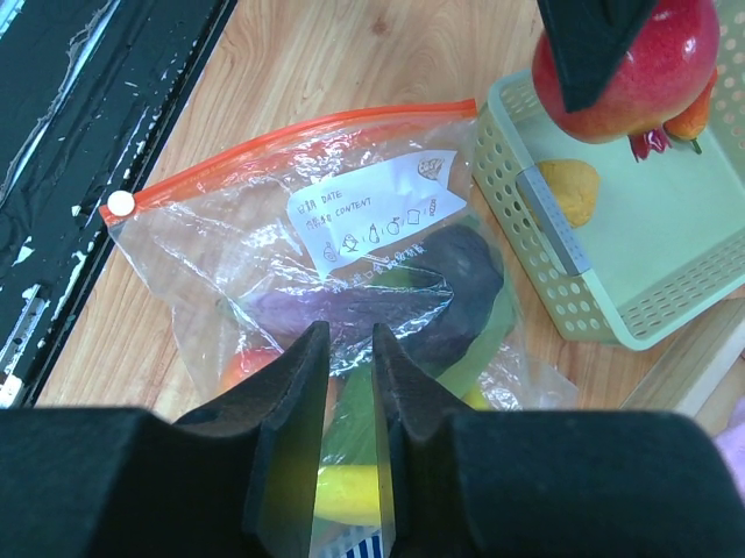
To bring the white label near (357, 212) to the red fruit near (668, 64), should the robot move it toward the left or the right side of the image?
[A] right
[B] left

A

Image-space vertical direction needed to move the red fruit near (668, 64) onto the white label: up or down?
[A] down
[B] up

A

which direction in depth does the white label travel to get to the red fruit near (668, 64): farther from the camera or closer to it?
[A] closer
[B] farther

A

